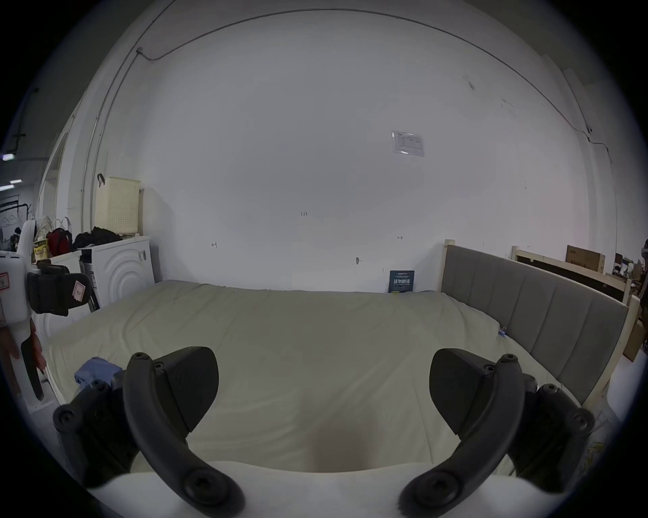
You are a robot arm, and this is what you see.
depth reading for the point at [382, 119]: 101.6 cm
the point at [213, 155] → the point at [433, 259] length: 169.3 cm
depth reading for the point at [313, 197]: 112.6 cm
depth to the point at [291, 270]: 120.8 cm
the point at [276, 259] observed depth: 119.7 cm
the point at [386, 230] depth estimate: 115.2 cm
